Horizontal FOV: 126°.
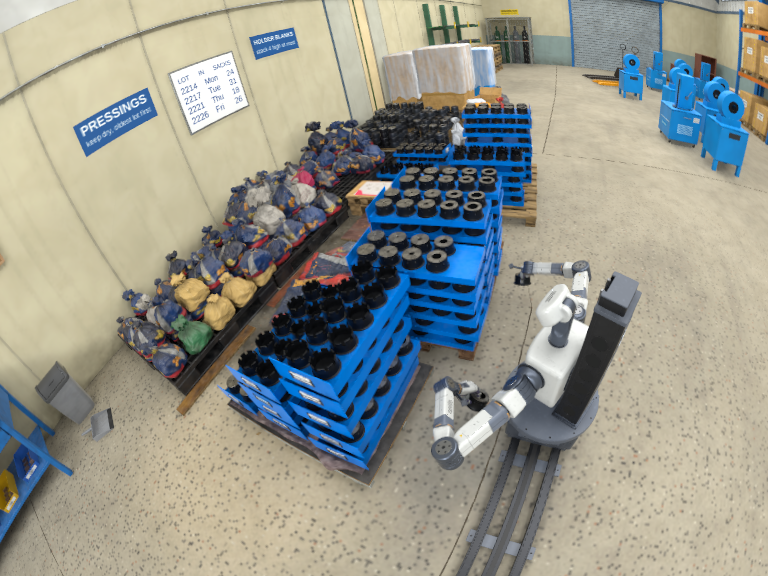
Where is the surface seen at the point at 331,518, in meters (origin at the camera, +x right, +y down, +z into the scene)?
(-0.246, 1.081, 1.378)

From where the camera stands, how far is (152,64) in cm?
223.5

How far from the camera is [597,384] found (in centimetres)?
102.1

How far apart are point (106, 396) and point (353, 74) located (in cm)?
537.5

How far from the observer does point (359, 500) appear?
1.432 m

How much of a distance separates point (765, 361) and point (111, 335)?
16.964 ft

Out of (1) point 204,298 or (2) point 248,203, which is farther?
(2) point 248,203

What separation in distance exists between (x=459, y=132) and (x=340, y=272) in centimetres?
285.5

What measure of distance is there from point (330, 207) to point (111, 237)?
2063 millimetres

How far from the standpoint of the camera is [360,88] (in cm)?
506.8

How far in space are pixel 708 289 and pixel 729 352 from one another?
1.989 ft

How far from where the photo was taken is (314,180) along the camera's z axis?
372.0 cm

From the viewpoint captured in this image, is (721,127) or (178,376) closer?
(178,376)

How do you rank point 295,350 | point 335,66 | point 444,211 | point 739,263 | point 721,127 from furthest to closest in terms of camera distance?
point 335,66 > point 721,127 > point 739,263 > point 444,211 > point 295,350

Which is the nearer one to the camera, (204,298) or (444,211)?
(444,211)

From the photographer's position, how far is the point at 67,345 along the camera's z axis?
6.889 feet

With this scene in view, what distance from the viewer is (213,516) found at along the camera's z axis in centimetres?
141.9

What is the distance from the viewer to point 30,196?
1.626 meters

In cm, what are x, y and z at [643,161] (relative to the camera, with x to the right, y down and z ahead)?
(335.2, -163.4, 343.0)

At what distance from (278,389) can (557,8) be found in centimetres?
1456.3

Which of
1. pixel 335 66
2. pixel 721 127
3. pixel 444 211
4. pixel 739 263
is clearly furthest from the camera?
pixel 335 66

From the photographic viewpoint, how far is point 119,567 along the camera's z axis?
1.131 metres

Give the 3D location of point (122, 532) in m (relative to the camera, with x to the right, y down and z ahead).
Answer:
(-1.579, 1.476, 1.310)
